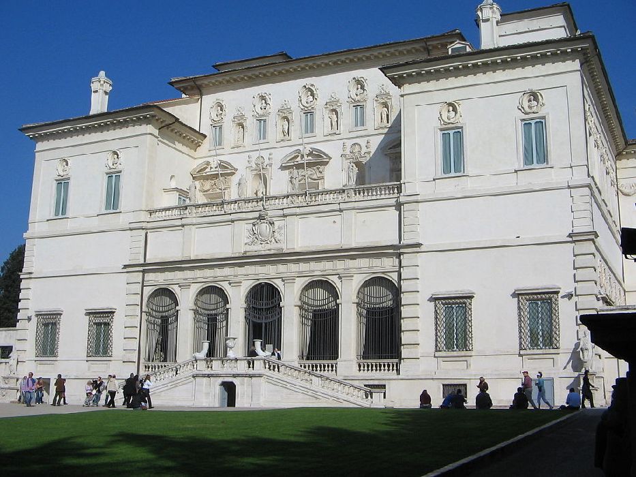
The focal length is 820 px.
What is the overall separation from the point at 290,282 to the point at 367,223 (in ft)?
15.6

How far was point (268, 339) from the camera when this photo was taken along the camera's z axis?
4016cm

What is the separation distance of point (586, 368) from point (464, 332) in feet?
17.4

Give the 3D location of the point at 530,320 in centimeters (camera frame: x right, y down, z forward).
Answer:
(885, 342, 3419)

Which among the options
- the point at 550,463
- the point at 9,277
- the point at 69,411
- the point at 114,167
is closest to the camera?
the point at 550,463

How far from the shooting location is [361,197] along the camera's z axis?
3891 cm

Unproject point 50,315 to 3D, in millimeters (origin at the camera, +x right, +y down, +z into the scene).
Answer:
(-14627, 4198, 44969)

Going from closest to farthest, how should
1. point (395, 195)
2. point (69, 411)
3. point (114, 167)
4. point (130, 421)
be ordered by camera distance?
point (130, 421), point (69, 411), point (395, 195), point (114, 167)

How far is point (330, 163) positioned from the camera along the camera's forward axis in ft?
147

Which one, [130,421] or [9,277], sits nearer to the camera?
[130,421]

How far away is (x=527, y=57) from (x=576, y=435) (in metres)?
21.5

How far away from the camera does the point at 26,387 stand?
38938 millimetres

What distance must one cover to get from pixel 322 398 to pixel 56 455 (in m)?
19.2

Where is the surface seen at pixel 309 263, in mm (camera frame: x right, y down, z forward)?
(-393, 1196, 39500)

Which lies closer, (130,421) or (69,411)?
(130,421)

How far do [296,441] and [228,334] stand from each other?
926 inches

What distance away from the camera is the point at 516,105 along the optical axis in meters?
36.6

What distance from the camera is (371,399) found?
33.3 meters

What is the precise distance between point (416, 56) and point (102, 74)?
18731 millimetres

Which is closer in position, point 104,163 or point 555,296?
point 555,296

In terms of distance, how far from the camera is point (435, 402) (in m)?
34.9

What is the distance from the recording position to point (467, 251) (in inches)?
1412

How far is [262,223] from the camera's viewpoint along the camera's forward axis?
134 ft
